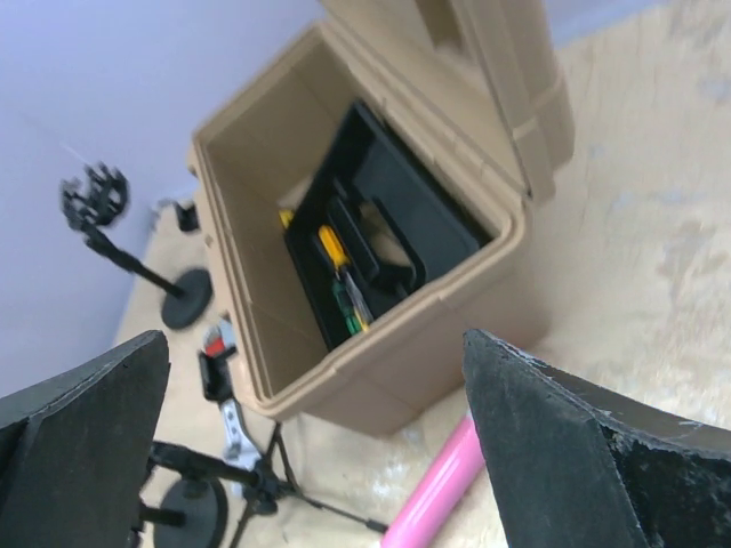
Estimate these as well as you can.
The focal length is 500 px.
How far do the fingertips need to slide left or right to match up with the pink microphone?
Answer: 4.7 inches right
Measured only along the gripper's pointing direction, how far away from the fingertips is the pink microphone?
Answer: 3.4 inches
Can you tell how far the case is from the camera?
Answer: 14.7 inches
